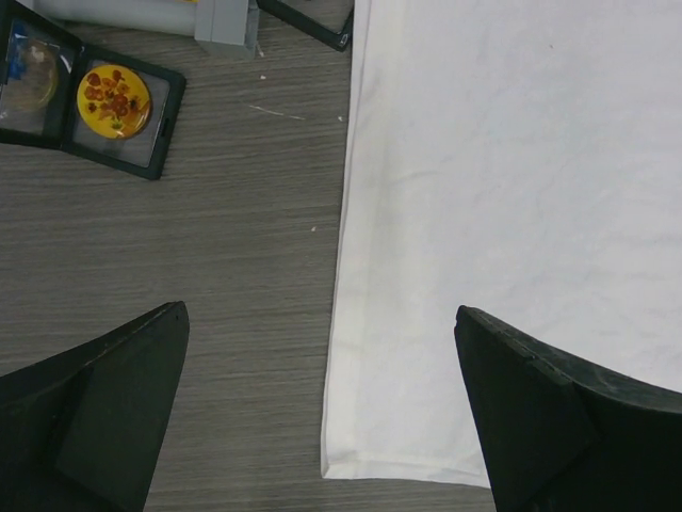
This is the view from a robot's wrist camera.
Query: I'm aiming for the brooch: left or right from here?
(A) right (B) left
Result: (B) left
Query: Work out how far left or right the open black case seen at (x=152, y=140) is from the claw.
(A) left 11 centimeters (B) right 11 centimeters
Result: (A) left 11 centimeters
Query: How far forward until the jaws are level with the open black case?
(A) 25 centimeters (B) 17 centimeters
Result: (B) 17 centimeters
Query: How far is it, along the gripper's heading, from the fingertips to the brooch?
(A) 32 centimeters (B) 17 centimeters
Result: (B) 17 centimeters
